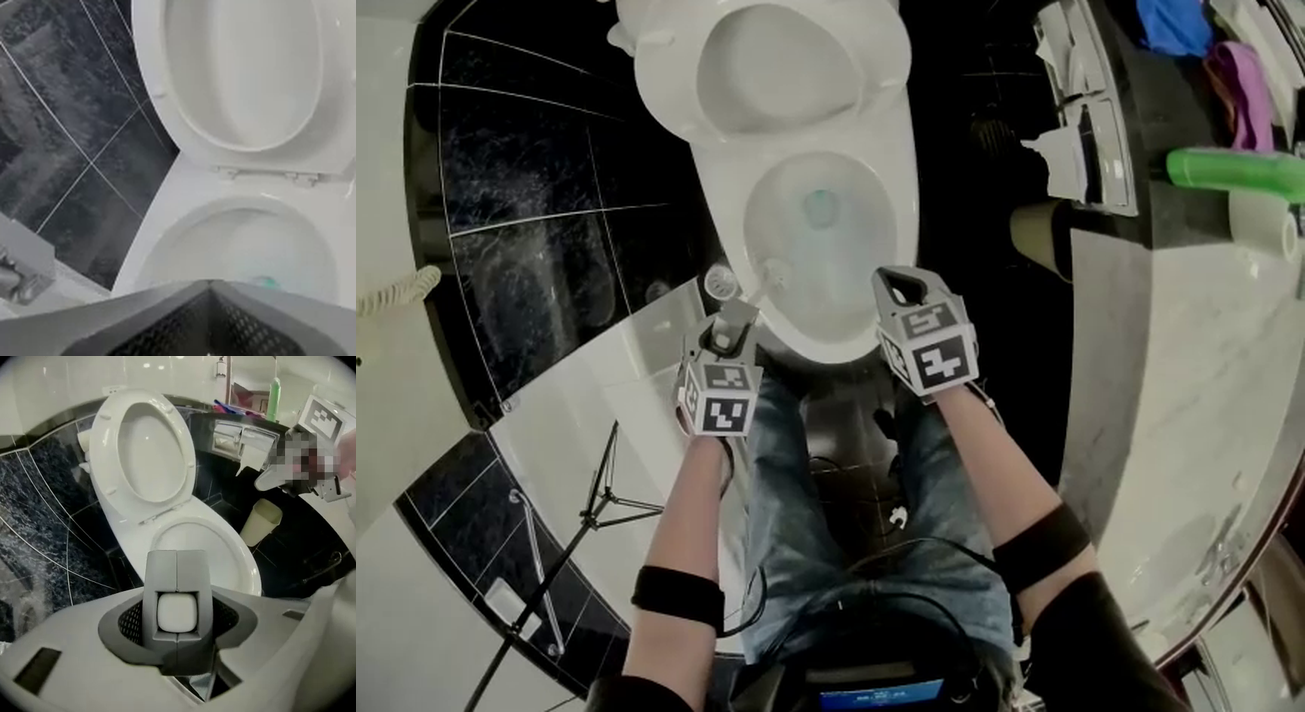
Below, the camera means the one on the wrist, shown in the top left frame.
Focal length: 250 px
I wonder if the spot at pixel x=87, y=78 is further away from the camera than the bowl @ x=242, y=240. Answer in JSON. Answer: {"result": true}
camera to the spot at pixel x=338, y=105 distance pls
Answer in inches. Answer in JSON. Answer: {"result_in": 9.9}
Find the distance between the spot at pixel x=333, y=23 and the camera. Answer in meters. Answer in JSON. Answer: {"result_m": 0.199}
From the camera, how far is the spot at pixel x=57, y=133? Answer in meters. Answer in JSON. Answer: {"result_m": 0.538}
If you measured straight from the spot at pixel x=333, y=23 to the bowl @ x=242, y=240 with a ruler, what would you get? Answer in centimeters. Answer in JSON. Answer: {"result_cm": 41.6}
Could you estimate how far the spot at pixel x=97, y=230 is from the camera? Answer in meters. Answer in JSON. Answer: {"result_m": 0.664}
